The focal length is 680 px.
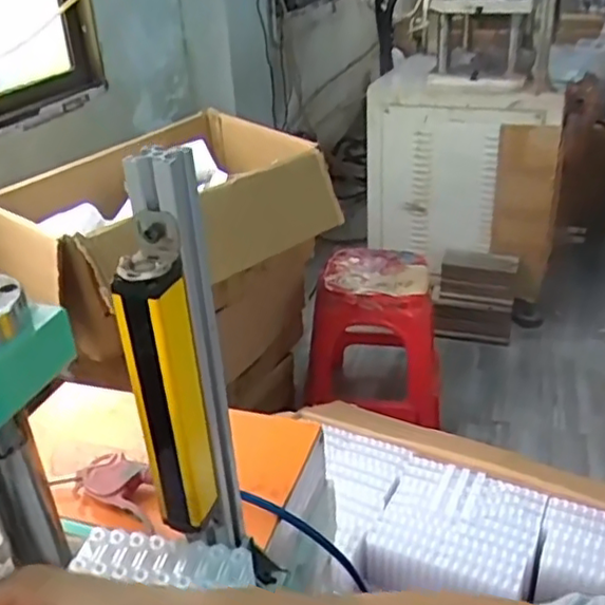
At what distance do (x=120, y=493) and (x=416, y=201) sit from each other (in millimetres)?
1699

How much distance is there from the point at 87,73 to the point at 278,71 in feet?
2.999

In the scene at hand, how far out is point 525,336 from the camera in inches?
86.88

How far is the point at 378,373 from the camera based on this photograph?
2159mm

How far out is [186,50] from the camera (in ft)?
6.938

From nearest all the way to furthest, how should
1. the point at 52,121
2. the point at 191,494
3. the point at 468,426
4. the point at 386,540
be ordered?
the point at 191,494, the point at 386,540, the point at 52,121, the point at 468,426

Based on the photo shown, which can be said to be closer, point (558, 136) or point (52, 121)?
point (52, 121)

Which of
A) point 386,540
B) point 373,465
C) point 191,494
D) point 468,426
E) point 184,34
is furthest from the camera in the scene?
point 184,34

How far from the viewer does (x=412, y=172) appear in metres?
2.105

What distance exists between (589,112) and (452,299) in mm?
694

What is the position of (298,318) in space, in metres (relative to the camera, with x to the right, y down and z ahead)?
(-0.011, 0.042, 1.786)

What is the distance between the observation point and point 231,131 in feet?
5.309

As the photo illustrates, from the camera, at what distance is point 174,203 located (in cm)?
37.6

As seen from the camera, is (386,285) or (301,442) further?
(386,285)

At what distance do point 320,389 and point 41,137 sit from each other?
0.950m

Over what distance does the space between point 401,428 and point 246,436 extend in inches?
26.71

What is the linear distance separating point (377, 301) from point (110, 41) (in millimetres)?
1014

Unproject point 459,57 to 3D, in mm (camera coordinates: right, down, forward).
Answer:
(448, -697, 1935)

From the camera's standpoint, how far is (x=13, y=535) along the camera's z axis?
1.560ft

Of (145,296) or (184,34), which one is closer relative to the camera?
(145,296)

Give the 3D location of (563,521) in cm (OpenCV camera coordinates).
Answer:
(40.0, 33.6, 103.8)

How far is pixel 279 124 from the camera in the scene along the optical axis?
9.270 feet

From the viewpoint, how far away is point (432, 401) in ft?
5.913
